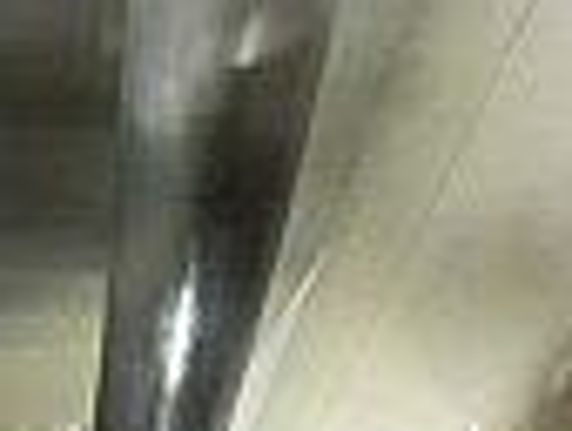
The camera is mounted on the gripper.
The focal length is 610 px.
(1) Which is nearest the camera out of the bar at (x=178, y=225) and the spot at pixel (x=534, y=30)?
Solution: the bar at (x=178, y=225)
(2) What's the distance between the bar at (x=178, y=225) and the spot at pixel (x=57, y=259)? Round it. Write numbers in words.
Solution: nineteen centimetres
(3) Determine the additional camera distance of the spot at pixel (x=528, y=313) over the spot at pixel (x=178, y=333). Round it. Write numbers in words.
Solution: eighty centimetres
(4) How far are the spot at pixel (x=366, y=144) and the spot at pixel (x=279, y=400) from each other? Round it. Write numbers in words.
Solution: fifty-four centimetres
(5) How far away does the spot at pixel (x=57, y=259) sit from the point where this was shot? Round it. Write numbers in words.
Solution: twenty-six centimetres
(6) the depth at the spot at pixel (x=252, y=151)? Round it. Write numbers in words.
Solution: nine centimetres
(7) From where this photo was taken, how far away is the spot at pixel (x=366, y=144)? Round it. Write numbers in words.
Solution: eighty-seven centimetres
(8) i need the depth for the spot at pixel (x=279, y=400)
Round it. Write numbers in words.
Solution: one hundred fifteen centimetres
